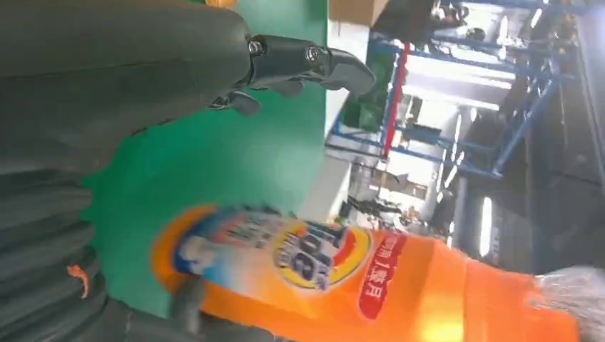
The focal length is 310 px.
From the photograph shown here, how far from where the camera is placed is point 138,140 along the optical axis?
1.232ft

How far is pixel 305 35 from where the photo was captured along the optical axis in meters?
0.75

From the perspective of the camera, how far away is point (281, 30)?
2.075 ft

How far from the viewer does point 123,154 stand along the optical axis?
1.182 feet
